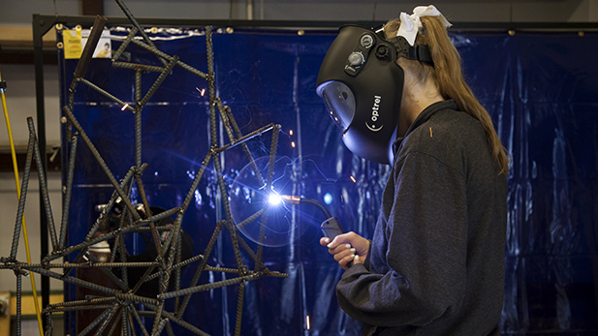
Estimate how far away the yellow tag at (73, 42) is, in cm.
224.2
